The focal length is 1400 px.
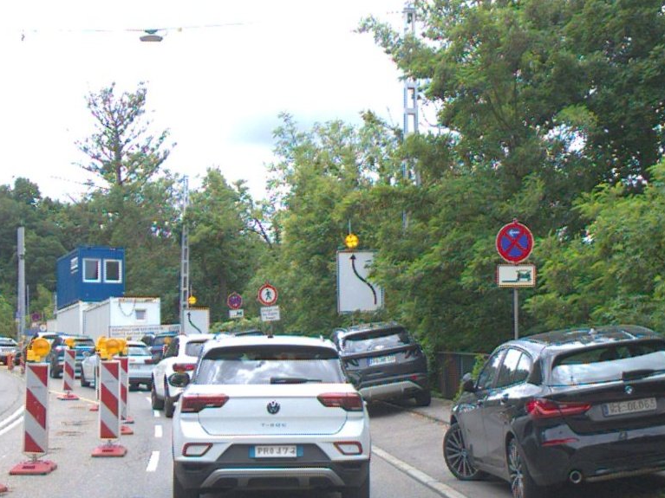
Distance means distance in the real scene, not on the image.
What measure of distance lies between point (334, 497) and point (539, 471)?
1.77 meters

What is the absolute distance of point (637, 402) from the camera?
1184 cm

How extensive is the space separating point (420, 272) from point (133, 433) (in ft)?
23.7

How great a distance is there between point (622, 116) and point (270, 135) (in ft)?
82.4

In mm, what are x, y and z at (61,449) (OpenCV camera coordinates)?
(-3982, 2798, 20479)

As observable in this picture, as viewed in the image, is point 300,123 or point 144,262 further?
point 144,262

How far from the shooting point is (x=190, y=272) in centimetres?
7071

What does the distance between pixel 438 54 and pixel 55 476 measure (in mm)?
16057

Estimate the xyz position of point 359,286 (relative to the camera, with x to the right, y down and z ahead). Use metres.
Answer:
(0.73, 0.96, 37.67)

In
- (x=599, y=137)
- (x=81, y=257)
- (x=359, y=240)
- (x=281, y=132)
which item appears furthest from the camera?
(x=81, y=257)

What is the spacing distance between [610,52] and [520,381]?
738 inches

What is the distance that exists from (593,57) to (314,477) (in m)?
20.2

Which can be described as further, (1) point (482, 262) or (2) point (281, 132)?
(2) point (281, 132)

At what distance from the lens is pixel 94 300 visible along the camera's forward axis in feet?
245

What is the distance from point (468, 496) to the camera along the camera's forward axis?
1331cm

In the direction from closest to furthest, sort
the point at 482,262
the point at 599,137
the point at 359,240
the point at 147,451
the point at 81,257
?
the point at 147,451
the point at 482,262
the point at 599,137
the point at 359,240
the point at 81,257

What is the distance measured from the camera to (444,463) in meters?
16.7

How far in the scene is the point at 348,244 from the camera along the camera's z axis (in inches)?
1709

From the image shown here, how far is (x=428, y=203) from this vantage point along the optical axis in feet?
98.0

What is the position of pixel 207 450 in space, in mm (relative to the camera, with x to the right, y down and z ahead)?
(-1030, 1586, 11468)

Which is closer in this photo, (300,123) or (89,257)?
(300,123)

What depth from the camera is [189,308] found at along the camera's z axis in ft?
232

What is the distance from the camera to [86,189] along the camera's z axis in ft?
250
